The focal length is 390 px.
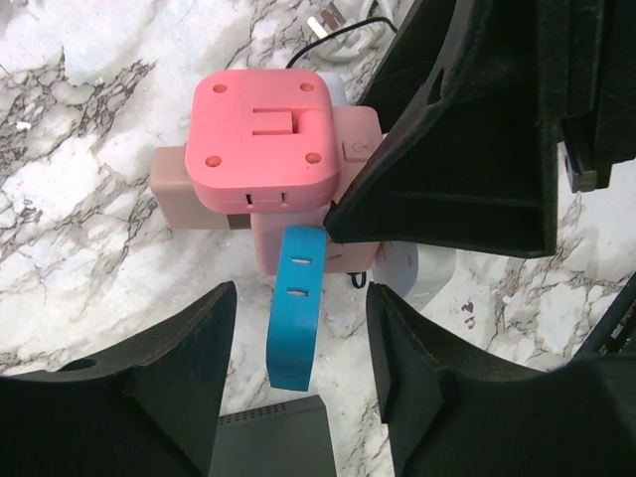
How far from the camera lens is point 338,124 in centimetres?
17.5

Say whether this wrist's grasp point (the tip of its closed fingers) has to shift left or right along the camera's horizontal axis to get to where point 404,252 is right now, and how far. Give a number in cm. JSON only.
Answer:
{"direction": "right", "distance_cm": 4.2}

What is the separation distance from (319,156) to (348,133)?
0.035m

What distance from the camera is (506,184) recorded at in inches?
4.51

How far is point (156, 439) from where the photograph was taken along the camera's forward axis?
78mm

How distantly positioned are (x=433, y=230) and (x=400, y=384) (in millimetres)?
61

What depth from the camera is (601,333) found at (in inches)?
12.38

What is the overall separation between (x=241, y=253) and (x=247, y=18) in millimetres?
171

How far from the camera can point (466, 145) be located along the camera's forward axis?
0.366ft

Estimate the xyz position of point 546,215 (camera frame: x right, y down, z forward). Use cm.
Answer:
(6.3, -0.8, 10.9)

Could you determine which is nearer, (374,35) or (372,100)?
(372,100)

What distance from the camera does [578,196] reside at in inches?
12.55

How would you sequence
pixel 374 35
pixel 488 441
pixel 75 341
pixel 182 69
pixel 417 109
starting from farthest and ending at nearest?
pixel 374 35, pixel 182 69, pixel 75 341, pixel 417 109, pixel 488 441

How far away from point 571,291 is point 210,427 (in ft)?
1.004

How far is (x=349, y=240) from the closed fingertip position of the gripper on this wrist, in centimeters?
2.7

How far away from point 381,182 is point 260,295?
16.0 centimetres

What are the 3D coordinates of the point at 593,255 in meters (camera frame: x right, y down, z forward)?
(0.224, 0.010, 0.317)

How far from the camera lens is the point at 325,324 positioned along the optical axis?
272mm

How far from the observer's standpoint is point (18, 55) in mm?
251

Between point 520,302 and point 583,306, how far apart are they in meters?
0.058

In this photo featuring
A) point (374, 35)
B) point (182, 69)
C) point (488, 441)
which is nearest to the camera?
point (488, 441)

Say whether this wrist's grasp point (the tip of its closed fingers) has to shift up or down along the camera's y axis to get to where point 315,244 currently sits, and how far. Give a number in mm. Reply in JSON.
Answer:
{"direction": "up", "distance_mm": 18}

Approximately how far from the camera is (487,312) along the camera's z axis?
295mm

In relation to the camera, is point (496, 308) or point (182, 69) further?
point (496, 308)

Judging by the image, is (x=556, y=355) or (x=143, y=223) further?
(x=556, y=355)

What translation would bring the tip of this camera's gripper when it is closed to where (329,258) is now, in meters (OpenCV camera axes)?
(0.011, -0.012, 0.033)

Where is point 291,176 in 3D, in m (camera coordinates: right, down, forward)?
(-0.010, -0.024, 0.138)
